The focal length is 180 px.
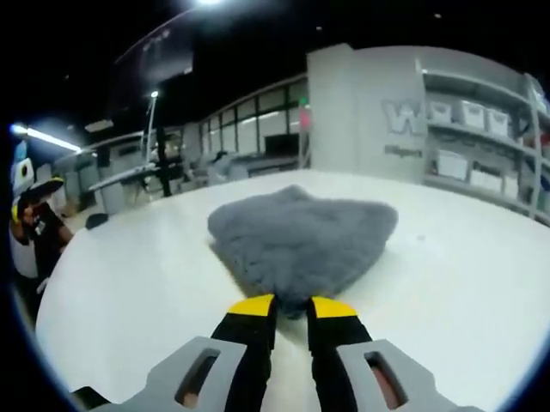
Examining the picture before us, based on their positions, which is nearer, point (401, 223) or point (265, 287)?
point (265, 287)

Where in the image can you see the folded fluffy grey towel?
(301, 245)

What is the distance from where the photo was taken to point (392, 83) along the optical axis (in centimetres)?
164.5

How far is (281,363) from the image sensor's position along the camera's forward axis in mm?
94

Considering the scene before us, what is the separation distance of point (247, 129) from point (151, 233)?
4.74 metres

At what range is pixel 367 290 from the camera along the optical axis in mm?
156

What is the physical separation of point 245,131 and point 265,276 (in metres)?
5.00

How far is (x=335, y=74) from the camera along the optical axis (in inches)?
77.04

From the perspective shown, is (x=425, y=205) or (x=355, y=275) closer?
(x=355, y=275)

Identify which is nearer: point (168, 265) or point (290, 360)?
point (290, 360)

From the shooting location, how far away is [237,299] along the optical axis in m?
0.15

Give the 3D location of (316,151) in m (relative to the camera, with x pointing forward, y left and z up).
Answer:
(2.572, -0.456, 0.923)

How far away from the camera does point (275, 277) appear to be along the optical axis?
0.14 metres

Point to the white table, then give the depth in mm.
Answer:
[137, 292], 142 mm

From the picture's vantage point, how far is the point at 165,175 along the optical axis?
621 millimetres

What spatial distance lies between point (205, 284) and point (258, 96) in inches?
187.95

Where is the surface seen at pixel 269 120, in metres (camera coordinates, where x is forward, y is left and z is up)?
(3.859, 0.384, 2.177)

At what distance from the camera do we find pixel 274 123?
3.78m

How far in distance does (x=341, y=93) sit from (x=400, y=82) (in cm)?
87.8
